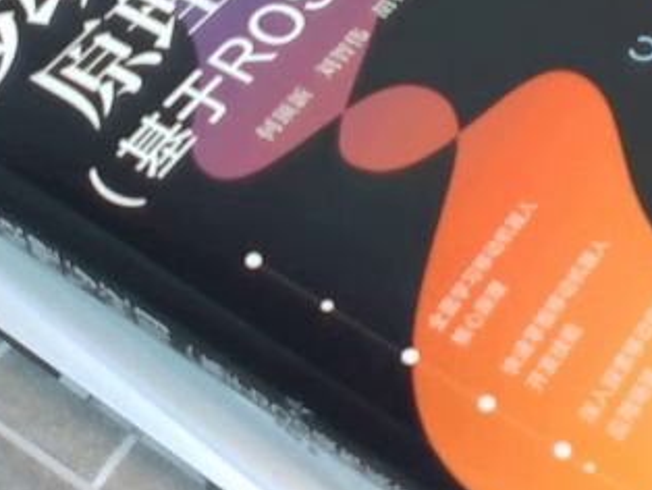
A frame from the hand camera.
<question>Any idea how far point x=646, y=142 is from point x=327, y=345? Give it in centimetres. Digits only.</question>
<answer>7.6</answer>
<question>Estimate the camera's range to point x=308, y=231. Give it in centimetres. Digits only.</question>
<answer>24.4</answer>
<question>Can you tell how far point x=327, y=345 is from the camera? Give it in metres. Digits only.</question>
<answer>0.231</answer>
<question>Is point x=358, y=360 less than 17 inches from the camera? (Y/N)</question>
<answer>Y</answer>
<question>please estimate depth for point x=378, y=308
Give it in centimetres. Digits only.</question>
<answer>23.4</answer>
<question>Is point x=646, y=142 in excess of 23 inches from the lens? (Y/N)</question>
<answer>N</answer>
